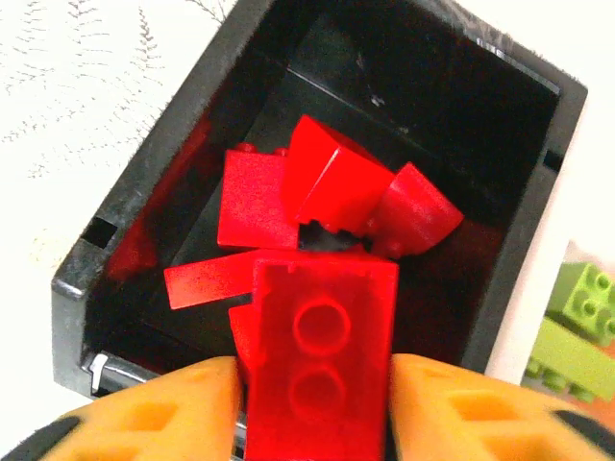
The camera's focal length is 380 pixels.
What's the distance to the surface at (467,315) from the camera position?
11.6 cm
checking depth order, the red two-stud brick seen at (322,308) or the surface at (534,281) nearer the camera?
The red two-stud brick seen at (322,308)
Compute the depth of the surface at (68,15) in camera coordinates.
17.8 cm
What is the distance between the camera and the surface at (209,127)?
11.9 cm
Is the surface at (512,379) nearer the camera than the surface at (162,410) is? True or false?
False
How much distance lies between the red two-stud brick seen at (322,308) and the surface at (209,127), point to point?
7.3 cm
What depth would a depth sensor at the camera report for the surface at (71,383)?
12.3 cm
